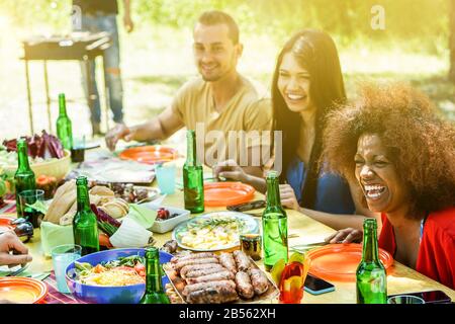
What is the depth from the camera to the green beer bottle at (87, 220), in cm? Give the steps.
Opposite edges: (80, 176), (87, 254)
Physical size parallel to the image plane ~ 22.7 cm
Size in the image = sqrt((87 - 80)**2 + (254 - 176)**2) = 78 px
Focal length ~ 690 px
Depth = focal length * physical size / size in the image = 690 * 22.7 / 78 = 200.8 cm
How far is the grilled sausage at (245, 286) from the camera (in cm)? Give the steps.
Opposite edges: (239, 271), (248, 299)
Physical size parallel to the image plane ~ 6.8 cm
Size in the image = sqrt((248 - 239)**2 + (299 - 271)**2) = 29 px
Depth = focal length * physical size / size in the image = 690 * 6.8 / 29 = 161.8 cm
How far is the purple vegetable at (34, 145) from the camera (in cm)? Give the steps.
Opposite edges: (2, 144), (61, 144)
Physical size parallel to the image plane ~ 25.3 cm
Size in the image = 61 - 2 = 59 px
Depth = focal length * physical size / size in the image = 690 * 25.3 / 59 = 295.9 cm
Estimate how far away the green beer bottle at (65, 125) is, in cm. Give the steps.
Opposite edges: (61, 93), (65, 149)
Physical size parallel to the image plane ~ 28.7 cm
Size in the image = sqrt((65 - 61)**2 + (149 - 93)**2) = 56 px
Depth = focal length * physical size / size in the image = 690 * 28.7 / 56 = 353.6 cm
